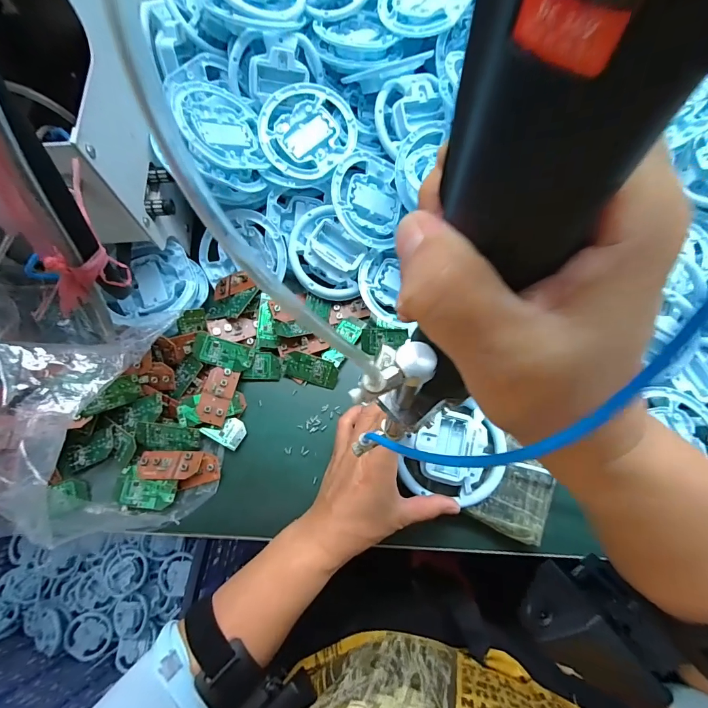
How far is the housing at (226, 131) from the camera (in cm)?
39.3
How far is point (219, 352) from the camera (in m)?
0.396
